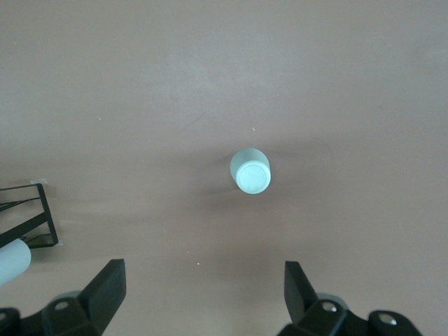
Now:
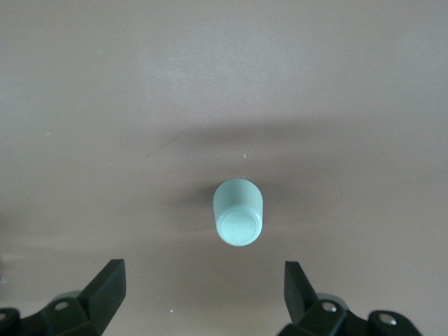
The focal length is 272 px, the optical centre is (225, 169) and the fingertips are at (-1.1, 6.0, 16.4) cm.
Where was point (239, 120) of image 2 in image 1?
[248, 101]
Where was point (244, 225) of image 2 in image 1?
[257, 176]
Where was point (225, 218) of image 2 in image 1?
[242, 171]
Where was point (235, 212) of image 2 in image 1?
[250, 166]
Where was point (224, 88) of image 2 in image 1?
[236, 77]
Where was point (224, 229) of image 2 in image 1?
[242, 181]
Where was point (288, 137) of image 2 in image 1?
[287, 113]
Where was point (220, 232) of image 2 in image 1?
[239, 183]
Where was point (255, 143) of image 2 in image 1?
[261, 118]
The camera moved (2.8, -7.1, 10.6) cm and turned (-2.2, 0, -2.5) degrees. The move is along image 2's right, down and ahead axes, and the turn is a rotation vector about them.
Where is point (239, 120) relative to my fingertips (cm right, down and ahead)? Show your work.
In image 1: (248, 101)
Lens distortion: small
With the camera's turn undone = (248, 101) rotated by (2.2, 0, 2.5) degrees = (251, 91)
Shift in y = 91 - 120 = -29 px
Pixels from centre = 91 - 169 = -78 px
Depth = (focal length · move down - pixels from centre · move ahead) / shift = (272 · (-7.1) - (-78) · 10.6) / (-29) = (-1931.2 - (-826.8)) / (-29) = -1104.4 / (-29) = 38.1 cm
Right of the camera = (x - centre x) · depth / focal length = (239 - 225) · 38.1 / 272 = 2.0 cm
Down from the camera = (y - centre y) · depth / focal length = (120 - 169) · 38.1 / 272 = -6.9 cm
Offset = (right, down, depth) - fingertips = (2.0, -6.9, 38.1) - (-1.1, 6.0, 16.4) = (3.1, -12.9, 21.7) cm
Is that point where the fingertips would close? no
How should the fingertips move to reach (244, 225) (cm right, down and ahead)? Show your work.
In image 1: (257, 176)
Lens distortion: small
With the camera's turn undone = (257, 176) rotated by (2.2, 0, 2.5) degrees = (257, 167)
Shift in y = 167 - 225 = -58 px
Pixels from centre = 167 - 169 = -2 px
Depth = (focal length · move down - pixels from centre · move ahead) / shift = (272 · (-7.1) - (-2) · 10.6) / (-58) = (-1931.2 - (-21.2)) / (-58) = -1910 / (-58) = 32.9 cm
Right of the camera = (x - centre x) · depth / focal length = (244 - 225) · 32.9 / 272 = 2.3 cm
Down from the camera = (y - centre y) · depth / focal length = (225 - 169) · 32.9 / 272 = 6.8 cm
Offset = (right, down, depth) - fingertips = (2.3, 6.8, 32.9) - (-1.1, 6.0, 16.4) = (3.4, 0.8, 16.5) cm
Is that point where the fingertips would close? no
